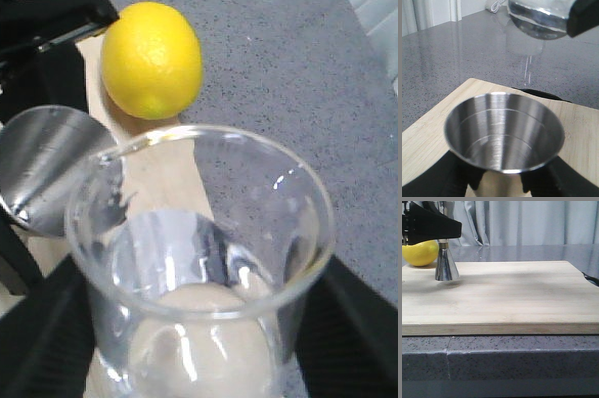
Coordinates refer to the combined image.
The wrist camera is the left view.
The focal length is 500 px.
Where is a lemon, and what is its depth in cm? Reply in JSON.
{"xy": [151, 60], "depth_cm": 29.4}
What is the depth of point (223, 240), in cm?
12.0
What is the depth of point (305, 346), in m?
0.104
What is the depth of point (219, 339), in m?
0.093
